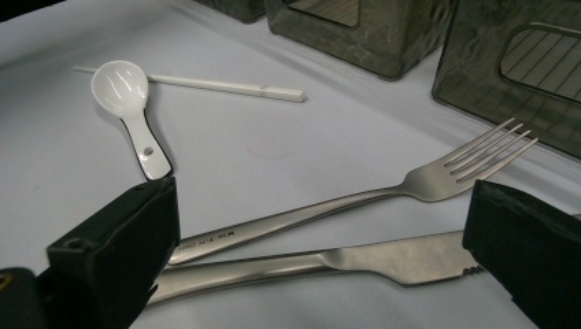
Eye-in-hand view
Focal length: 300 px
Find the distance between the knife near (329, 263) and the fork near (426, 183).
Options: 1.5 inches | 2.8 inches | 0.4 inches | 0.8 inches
2.8 inches
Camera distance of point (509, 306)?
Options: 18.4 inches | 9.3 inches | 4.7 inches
4.7 inches
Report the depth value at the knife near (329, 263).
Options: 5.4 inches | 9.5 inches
5.4 inches
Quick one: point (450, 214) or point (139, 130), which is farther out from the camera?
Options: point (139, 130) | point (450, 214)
point (139, 130)
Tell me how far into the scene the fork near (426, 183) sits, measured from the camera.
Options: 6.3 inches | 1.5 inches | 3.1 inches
6.3 inches
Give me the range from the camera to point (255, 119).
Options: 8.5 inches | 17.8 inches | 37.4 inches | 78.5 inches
8.5 inches
